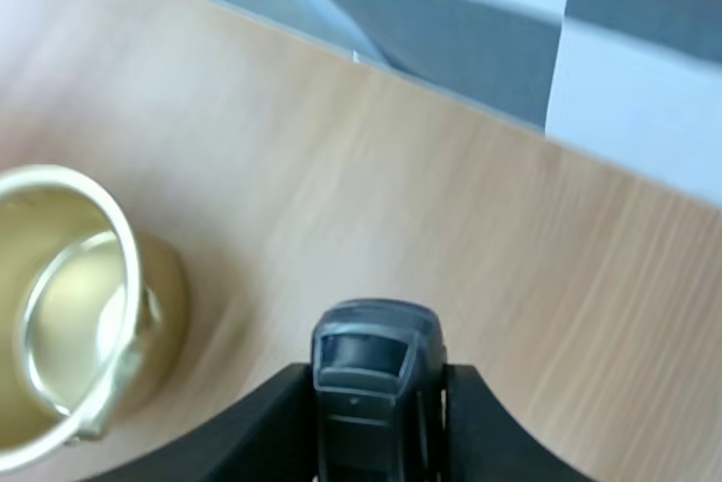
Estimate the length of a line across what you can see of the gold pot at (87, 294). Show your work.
Physical size: about 14.2 cm
Edges: (88, 177), (88, 437)
Size in the image = 437 - 177 = 260 px
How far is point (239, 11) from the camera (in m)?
0.401
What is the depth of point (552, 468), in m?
0.070
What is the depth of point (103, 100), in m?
0.409
